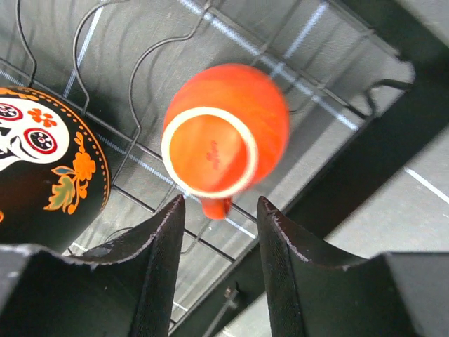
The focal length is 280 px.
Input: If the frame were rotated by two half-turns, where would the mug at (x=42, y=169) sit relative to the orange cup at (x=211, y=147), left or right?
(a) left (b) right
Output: (a)
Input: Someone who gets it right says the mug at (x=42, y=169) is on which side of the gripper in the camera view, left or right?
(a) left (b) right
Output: (a)
